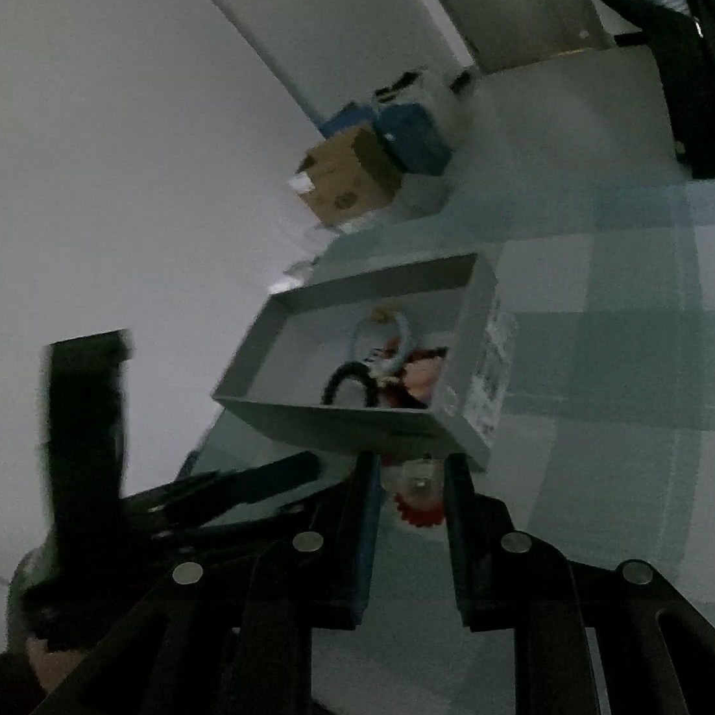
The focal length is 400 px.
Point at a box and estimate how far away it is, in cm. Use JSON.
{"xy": [299, 339], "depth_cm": 31.4}
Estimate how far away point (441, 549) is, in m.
0.173
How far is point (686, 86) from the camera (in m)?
0.274
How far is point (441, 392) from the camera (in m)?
0.158
